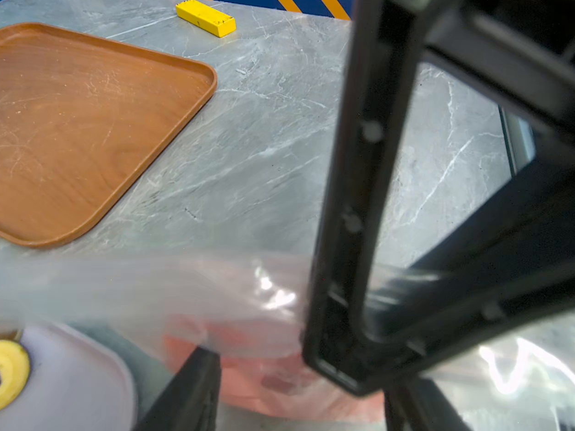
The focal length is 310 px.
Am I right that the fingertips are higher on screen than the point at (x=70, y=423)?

Yes

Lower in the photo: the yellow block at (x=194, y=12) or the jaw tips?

The jaw tips

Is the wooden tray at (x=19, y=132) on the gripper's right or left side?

Left

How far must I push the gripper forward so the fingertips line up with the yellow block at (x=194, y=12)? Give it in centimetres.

39.7 cm

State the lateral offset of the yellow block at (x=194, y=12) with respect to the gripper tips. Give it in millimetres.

Left by 144 mm

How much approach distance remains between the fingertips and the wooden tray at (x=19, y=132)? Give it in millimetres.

203 mm

